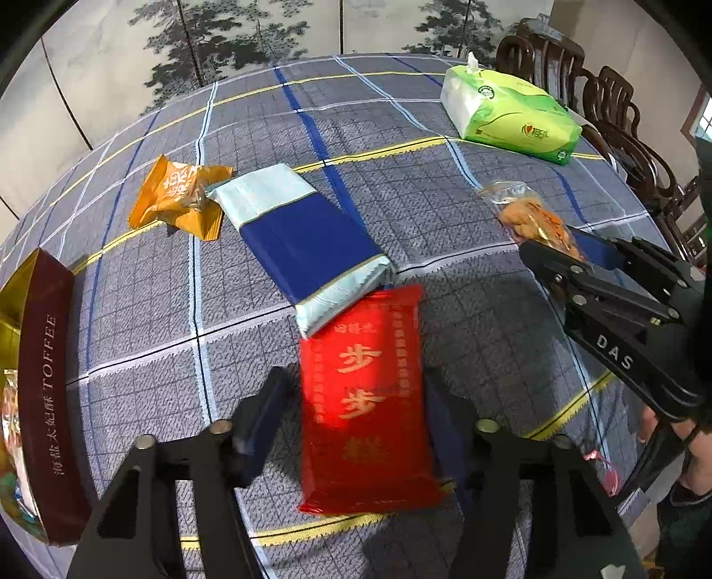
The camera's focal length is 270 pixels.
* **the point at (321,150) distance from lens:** 19.4 cm
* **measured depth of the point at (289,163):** 18.8 cm
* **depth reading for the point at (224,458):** 6.4 cm
